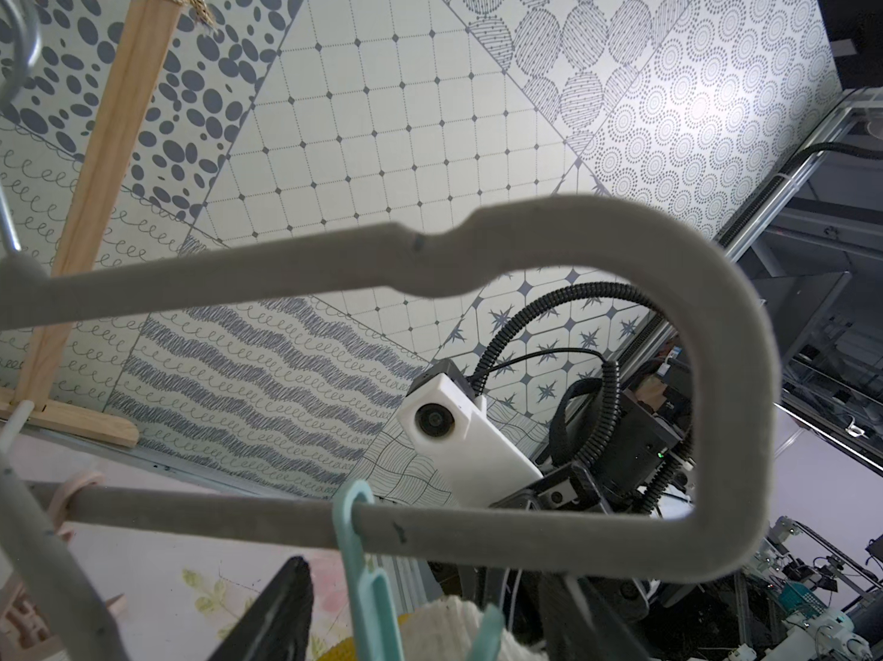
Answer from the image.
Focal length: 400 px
(1) Which ways, and how much each, should the gripper shift so its fingertips land on the small teal clothes peg at (388, 660)? Answer in a sentence.
Solution: You'd move 0.9 centimetres left, 1.2 centimetres down and 1.1 centimetres back.
